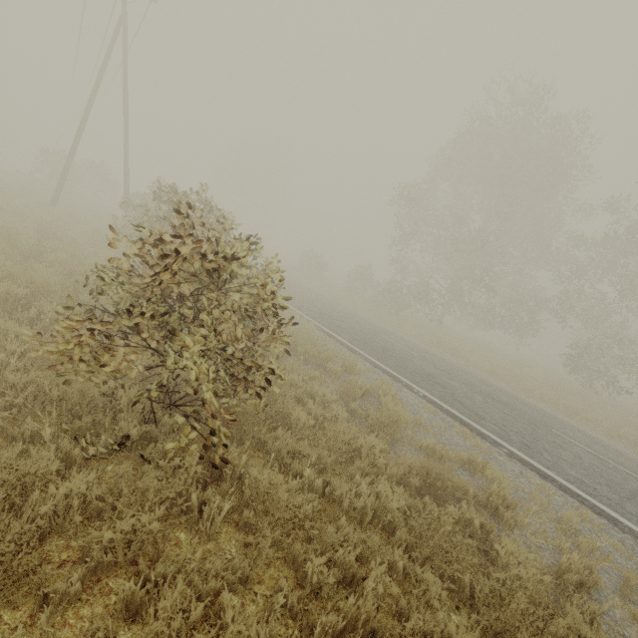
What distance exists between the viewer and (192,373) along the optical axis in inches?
116

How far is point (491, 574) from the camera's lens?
365cm

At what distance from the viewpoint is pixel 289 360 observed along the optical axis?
8.58 metres

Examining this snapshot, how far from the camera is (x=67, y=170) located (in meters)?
16.8

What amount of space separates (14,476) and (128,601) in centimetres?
153

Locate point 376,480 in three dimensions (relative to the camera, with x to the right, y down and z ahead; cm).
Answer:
(85, 240, 473)

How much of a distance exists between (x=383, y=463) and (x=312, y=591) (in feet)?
7.10

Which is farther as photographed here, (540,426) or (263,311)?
(540,426)

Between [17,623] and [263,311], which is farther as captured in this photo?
[263,311]

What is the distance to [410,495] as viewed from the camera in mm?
5082

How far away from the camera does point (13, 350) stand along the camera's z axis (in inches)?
169

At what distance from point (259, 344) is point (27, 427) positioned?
109 inches

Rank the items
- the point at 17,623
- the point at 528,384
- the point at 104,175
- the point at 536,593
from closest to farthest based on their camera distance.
1. the point at 17,623
2. the point at 536,593
3. the point at 528,384
4. the point at 104,175

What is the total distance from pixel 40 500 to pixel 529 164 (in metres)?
28.0

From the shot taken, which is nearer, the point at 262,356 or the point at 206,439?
the point at 206,439

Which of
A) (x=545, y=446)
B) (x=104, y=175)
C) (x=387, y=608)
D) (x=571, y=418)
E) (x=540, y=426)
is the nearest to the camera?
(x=387, y=608)

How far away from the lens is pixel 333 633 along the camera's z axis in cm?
275

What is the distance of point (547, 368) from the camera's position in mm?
27828

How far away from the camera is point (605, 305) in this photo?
20031 millimetres

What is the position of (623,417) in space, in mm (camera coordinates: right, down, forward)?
(16826, 5425, 17625)

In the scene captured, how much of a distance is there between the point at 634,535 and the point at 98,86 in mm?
25537

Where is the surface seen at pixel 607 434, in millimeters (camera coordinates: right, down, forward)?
(12065, 4813, 13336)

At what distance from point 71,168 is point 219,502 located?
31165 millimetres
